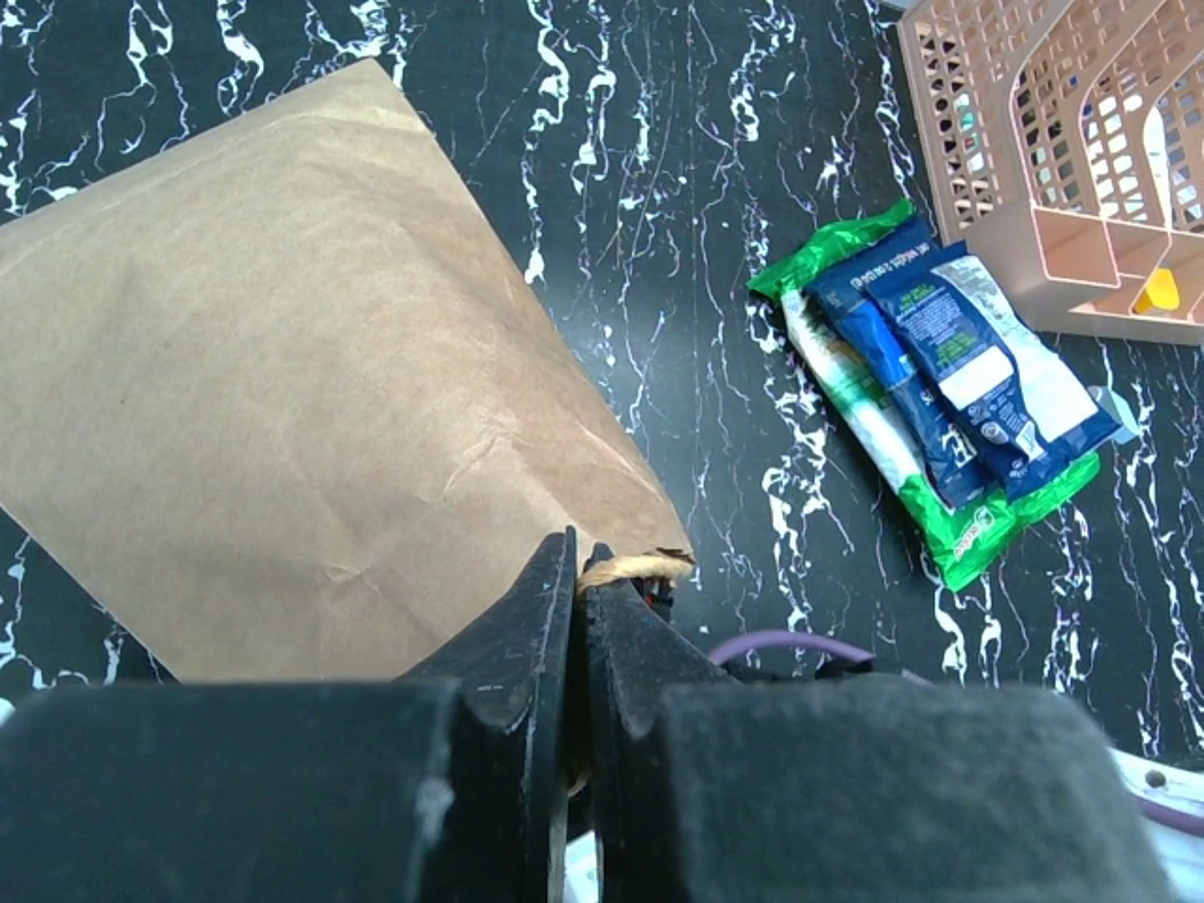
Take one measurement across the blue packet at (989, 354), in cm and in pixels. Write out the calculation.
Actual size ≈ 19.4 cm
Edges: (923, 257), (1066, 467)
Size in pixels = √((1066 - 923)² + (467 - 257)²) = 254 px
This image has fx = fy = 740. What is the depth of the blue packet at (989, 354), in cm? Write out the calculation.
Distance = focal length × actual size / size in pixels = 740 × 19.4 / 254 = 56.5 cm
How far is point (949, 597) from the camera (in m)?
0.573
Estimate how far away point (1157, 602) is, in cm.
64.9
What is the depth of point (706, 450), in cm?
53.1
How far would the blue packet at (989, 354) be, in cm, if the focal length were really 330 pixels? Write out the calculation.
Distance = focal length × actual size / size in pixels = 330 × 19.4 / 254 = 25.2 cm
